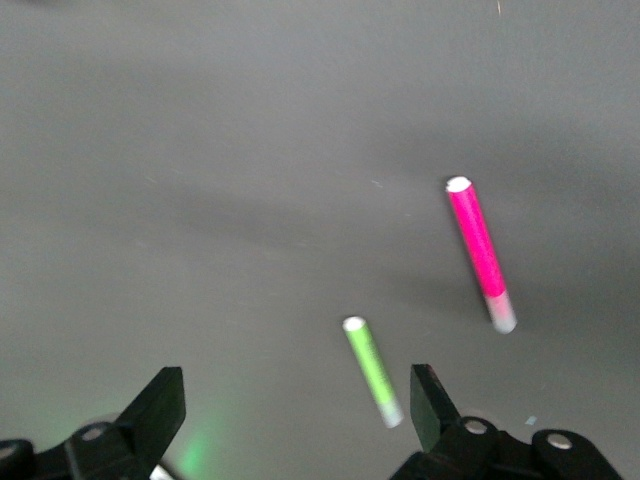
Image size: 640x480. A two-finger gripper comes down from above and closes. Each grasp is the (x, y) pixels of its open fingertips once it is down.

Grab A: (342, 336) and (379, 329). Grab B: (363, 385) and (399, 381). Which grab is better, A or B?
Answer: B

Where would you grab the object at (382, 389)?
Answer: [[358, 375], [395, 372]]

